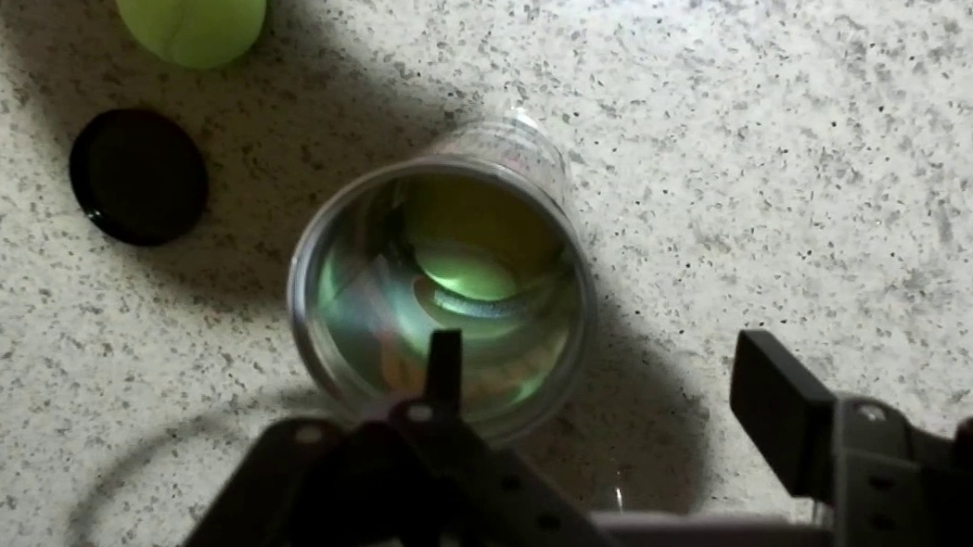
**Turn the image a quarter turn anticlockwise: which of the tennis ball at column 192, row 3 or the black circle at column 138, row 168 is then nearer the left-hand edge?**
the tennis ball

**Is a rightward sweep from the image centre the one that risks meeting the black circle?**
no

